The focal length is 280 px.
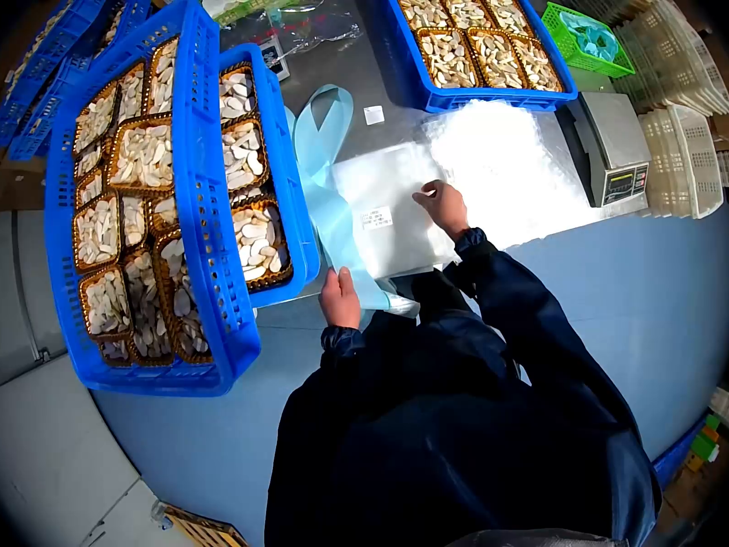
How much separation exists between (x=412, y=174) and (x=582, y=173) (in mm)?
482

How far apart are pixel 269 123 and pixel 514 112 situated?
0.524m

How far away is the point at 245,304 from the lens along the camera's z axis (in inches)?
13.21

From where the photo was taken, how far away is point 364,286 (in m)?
0.477

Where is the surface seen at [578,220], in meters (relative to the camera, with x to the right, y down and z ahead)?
(0.542, -0.134, 0.548)

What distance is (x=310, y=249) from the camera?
41.2cm

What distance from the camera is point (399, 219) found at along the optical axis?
1.868 ft

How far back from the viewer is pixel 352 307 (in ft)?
1.432

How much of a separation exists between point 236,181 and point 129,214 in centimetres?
19.8

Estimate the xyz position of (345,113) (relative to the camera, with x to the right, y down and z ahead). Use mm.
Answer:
(-39, -357, 551)

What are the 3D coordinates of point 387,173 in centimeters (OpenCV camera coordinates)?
(4.8, -20.8, 55.5)

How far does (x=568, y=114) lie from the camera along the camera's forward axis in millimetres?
503

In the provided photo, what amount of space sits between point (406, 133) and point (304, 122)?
22.7 cm

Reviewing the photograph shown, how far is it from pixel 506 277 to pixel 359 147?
0.408 m

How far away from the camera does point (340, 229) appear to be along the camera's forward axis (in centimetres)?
46.1

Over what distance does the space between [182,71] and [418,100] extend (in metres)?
0.515

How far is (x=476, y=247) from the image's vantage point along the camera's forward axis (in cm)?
40.4

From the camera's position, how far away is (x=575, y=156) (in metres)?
0.537
